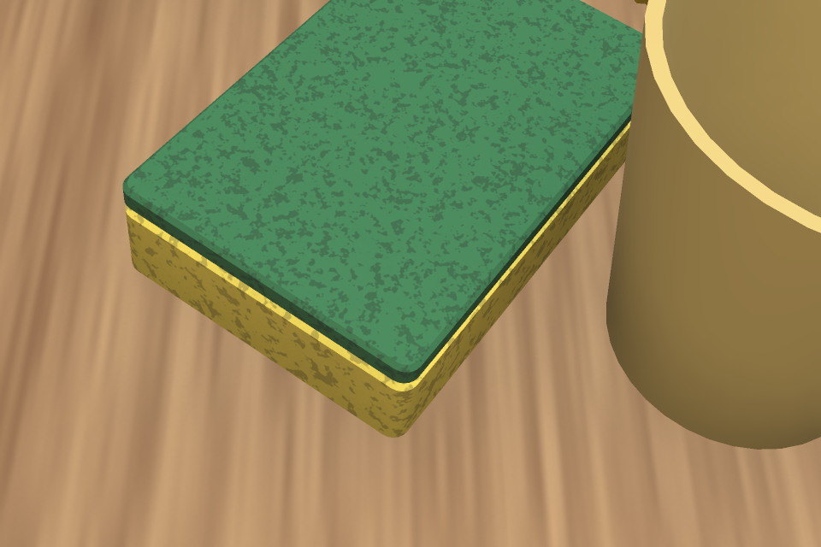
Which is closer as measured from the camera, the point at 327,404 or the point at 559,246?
the point at 327,404

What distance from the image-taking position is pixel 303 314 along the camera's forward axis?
0.24 meters

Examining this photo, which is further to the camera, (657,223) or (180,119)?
(180,119)

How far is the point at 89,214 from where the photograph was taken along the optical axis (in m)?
0.28

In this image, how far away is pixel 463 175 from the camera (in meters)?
0.26

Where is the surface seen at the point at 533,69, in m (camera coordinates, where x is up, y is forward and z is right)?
(0.046, 0.282, 0.027)

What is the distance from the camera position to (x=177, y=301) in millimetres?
271

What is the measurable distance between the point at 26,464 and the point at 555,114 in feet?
0.43

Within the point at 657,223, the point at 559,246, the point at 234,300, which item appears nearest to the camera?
the point at 657,223

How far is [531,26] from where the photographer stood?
0.29m

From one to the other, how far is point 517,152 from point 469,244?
0.03 m

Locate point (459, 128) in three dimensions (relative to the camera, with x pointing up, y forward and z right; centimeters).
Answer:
(3.1, 27.0, 1.0)

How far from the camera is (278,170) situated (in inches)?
10.14

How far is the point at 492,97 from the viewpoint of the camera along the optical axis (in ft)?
0.91

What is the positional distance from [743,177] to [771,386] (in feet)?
0.18

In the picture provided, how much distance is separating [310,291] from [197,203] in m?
0.03

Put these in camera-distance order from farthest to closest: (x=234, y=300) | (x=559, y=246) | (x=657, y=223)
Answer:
1. (x=559, y=246)
2. (x=234, y=300)
3. (x=657, y=223)

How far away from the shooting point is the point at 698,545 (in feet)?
0.82

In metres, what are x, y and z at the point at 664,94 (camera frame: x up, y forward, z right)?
(0.029, 0.205, 0.041)

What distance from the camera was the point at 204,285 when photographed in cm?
25.7

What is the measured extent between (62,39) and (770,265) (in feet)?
0.62

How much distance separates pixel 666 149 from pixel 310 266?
0.241ft

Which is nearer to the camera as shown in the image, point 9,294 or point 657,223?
point 657,223
